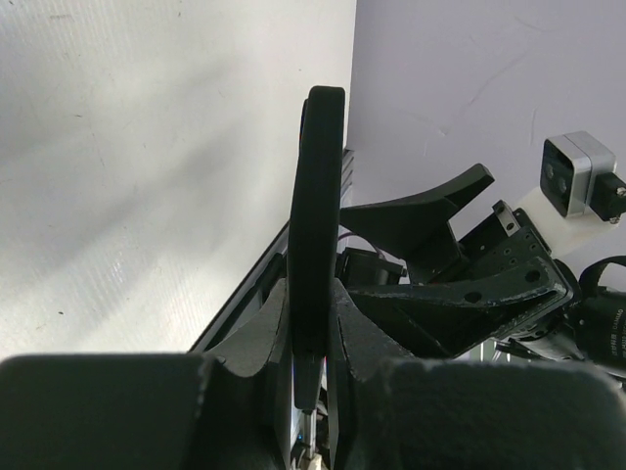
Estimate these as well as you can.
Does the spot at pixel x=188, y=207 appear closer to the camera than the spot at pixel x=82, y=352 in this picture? no
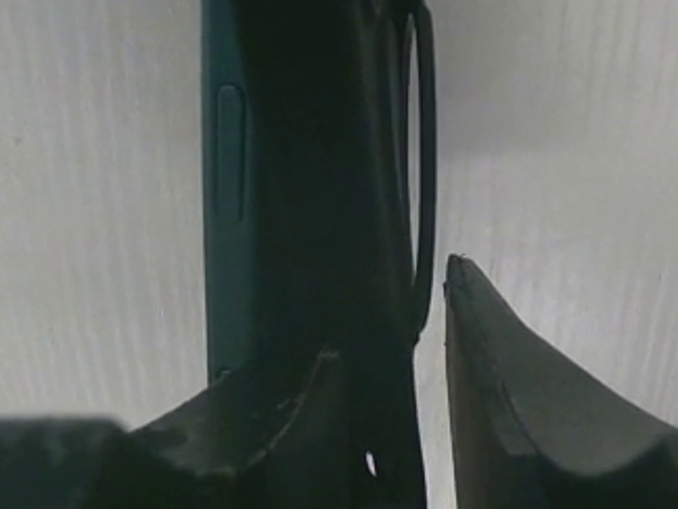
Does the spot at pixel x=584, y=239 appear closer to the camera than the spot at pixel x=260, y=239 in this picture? no
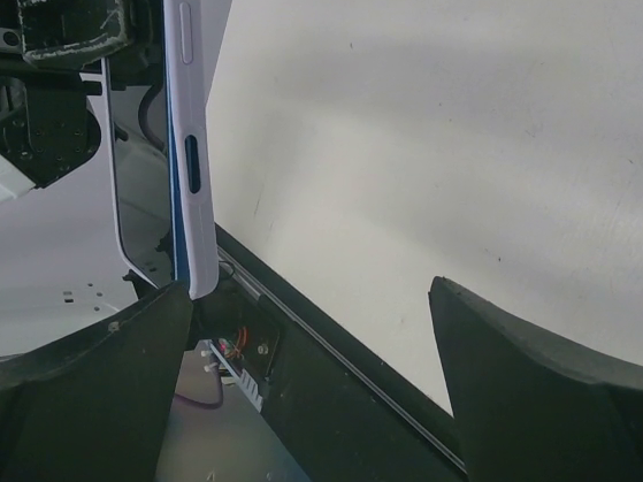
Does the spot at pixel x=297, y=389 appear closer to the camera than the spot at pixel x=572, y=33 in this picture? no
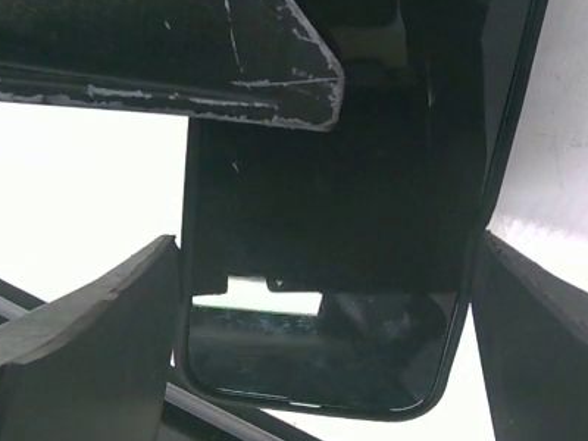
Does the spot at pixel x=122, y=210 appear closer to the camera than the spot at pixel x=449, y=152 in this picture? no
